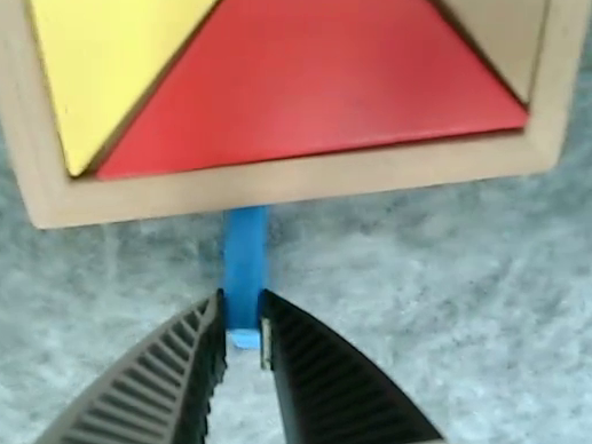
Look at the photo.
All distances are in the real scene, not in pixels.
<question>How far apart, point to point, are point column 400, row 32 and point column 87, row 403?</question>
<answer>9.4 centimeters</answer>
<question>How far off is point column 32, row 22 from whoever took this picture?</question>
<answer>9.6 centimeters</answer>
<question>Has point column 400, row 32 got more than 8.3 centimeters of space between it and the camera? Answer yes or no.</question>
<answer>Yes</answer>
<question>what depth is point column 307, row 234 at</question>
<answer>13.4 centimeters</answer>
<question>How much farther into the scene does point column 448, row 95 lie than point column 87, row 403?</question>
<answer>3.0 centimeters</answer>
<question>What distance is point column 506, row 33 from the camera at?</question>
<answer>11.5 centimeters</answer>
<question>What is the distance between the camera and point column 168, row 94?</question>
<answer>10.6 centimeters</answer>
